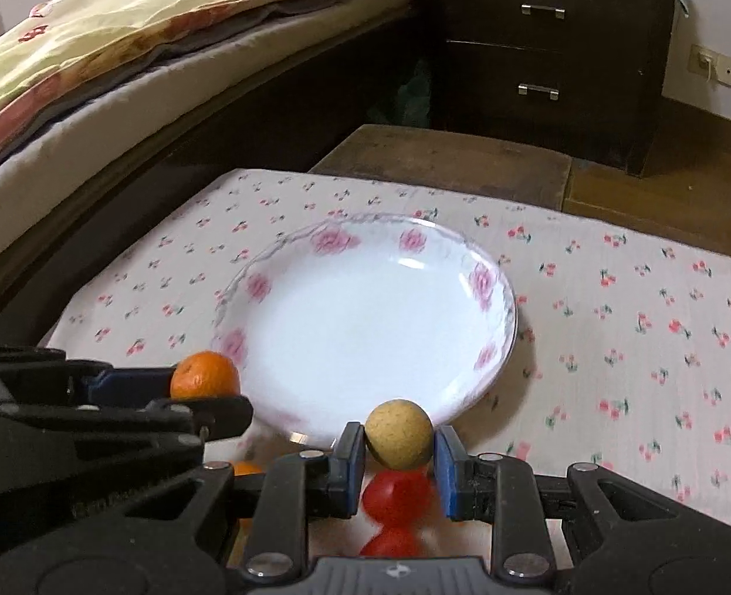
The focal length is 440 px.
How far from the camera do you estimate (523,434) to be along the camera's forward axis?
222 millimetres

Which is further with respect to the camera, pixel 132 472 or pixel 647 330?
pixel 647 330

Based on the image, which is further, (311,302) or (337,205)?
(337,205)

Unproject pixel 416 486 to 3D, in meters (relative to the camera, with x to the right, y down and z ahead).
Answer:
(0.023, 0.087, 0.188)

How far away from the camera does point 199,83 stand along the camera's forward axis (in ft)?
1.420

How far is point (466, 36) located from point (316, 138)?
0.491 m

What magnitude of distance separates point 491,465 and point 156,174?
444 millimetres

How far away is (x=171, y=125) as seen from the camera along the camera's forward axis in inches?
17.04

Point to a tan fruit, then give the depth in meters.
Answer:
(398, 432), 0.134 meters

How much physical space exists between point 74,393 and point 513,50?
1.004 m

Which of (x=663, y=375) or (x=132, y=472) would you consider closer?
(x=132, y=472)

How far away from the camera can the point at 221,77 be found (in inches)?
18.10

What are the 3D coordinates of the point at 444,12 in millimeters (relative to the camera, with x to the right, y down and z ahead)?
(165, -657, 836)

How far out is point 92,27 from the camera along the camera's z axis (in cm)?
37.2

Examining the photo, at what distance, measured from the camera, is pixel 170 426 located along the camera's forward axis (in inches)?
5.03

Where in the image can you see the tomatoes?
[396, 498]

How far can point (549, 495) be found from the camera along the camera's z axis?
82 millimetres

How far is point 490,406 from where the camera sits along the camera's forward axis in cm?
23.9

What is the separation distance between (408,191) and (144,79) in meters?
0.301
